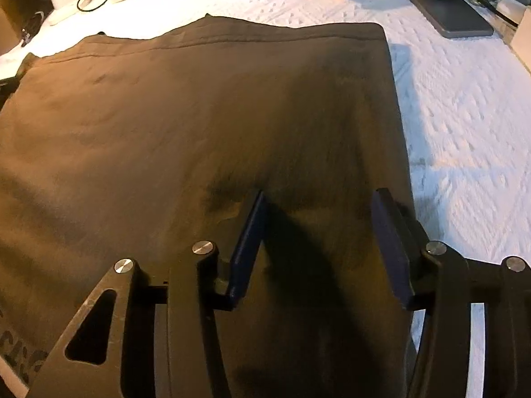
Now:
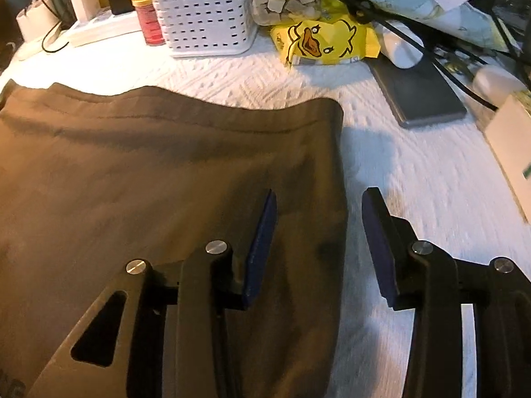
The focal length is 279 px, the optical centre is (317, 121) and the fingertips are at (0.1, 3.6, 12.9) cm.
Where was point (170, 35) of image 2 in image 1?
out of view
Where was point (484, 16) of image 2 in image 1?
out of view
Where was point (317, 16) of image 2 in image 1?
out of view
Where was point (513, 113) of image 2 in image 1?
out of view
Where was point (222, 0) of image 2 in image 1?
out of view
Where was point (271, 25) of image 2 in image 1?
out of view
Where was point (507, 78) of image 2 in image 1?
[523, 6]
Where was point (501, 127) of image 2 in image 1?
[522, 35]
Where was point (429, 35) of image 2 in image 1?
out of view
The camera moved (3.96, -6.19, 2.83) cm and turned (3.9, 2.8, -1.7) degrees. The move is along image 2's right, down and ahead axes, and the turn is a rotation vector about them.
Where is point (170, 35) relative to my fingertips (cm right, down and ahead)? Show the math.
Match in image 1: out of view, so can't triangulate
Depth ~ 24.8 cm
Right of the camera ~ -15.1 cm
Down from the camera ~ -8.8 cm
Offset = (right, down, depth) - fingertips = (-15.1, -8.8, 24.8) - (0.1, 3.6, 12.9) = (-15.2, -12.4, 11.9) cm
Between the fingers? no
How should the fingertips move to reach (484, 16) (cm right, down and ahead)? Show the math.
Match in image 1: out of view, so can't triangulate
Depth ~ 21.4 cm
Right of the camera ~ 15.7 cm
Down from the camera ~ -9.9 cm
Offset = (right, down, depth) - fingertips = (15.7, -9.9, 21.4) - (0.1, 3.6, 12.9) = (15.6, -13.5, 8.5) cm
Between the fingers? no
